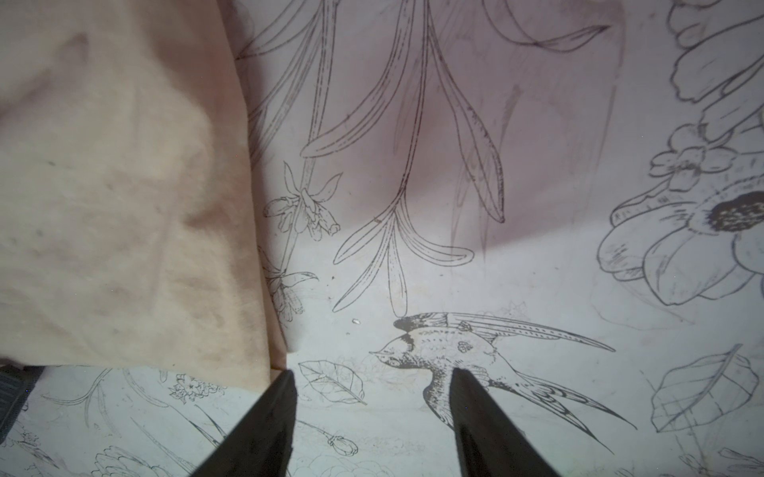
Input: Does the end effector need a leftward or rightward shift to align with the cloth located at [133, 284]? Use a full sentence.
Output: The lateral correction needed for the cloth located at [133, 284] is to the left.
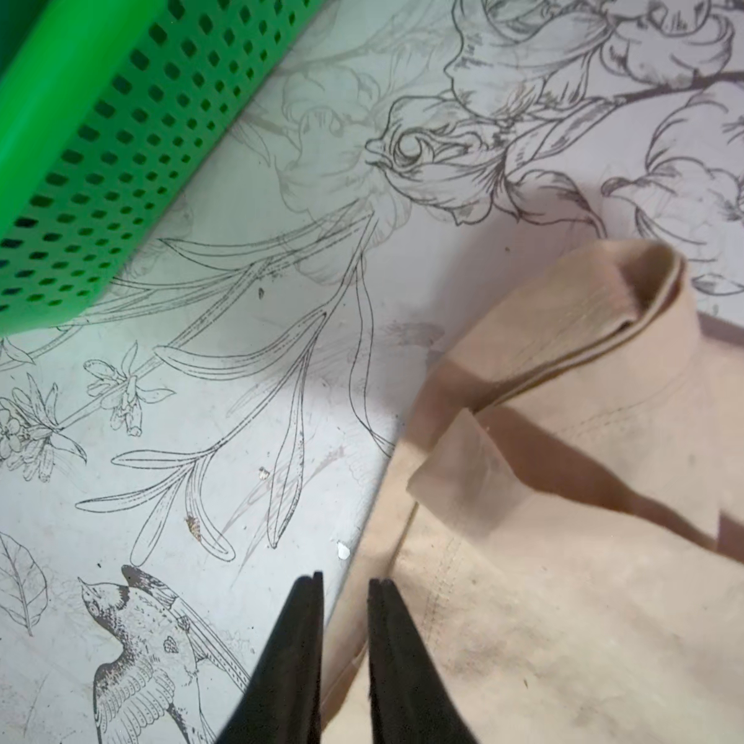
Input: Does the end effector need a leftward or rightward shift to align with the green plastic basket located at [115, 115]? Use a full sentence.
Output: The lateral correction needed for the green plastic basket located at [115, 115] is to the left.
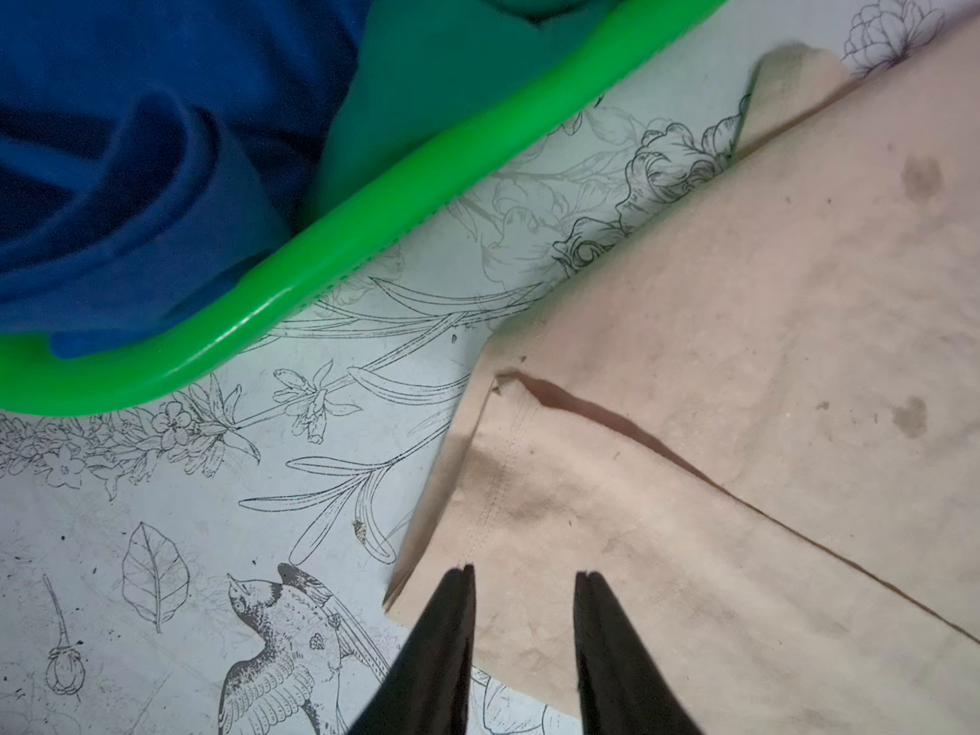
Input: Does the end effector need a leftward or rightward shift to align with the green plastic basket located at [588, 72]? Use a full sentence.
Output: The lateral correction needed for the green plastic basket located at [588, 72] is to the right.
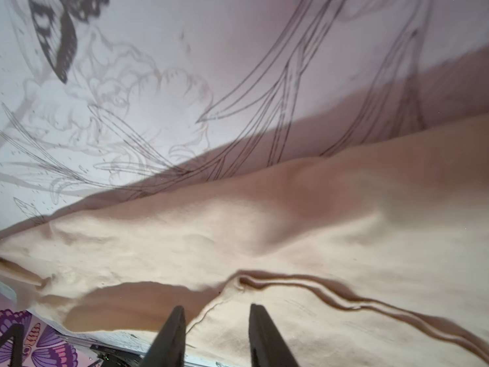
Input: Does the end effector need a leftward or rightward shift to align with the cloth located at [374, 298]? Use a full sentence.
Output: The lateral correction needed for the cloth located at [374, 298] is to the right.
